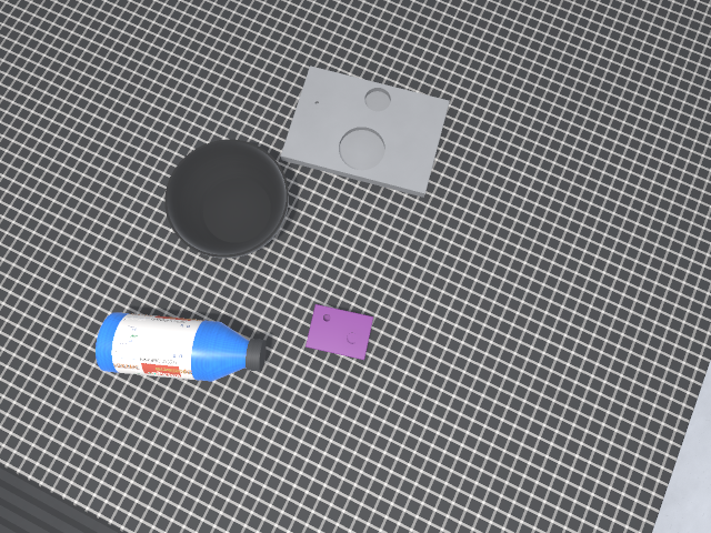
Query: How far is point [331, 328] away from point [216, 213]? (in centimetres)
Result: 17.4
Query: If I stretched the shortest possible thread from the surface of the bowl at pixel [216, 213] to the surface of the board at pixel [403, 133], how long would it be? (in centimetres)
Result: 2.3
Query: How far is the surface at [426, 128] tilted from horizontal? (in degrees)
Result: 0
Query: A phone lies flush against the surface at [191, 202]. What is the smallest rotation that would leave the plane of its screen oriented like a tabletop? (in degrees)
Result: 51
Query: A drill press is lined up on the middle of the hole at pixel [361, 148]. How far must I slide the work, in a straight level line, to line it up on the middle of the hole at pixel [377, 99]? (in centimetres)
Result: 6.0
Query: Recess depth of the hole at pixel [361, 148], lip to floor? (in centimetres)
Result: 0.7
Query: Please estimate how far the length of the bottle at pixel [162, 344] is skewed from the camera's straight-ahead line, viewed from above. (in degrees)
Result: 84
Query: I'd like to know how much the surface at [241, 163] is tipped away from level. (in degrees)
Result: 53
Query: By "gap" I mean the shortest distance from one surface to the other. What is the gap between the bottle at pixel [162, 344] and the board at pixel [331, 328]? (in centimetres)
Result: 3.8
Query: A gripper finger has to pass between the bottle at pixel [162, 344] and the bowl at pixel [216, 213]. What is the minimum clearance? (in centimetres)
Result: 6.1
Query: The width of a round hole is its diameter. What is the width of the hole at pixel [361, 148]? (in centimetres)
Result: 5.0
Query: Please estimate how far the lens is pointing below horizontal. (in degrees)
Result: 79
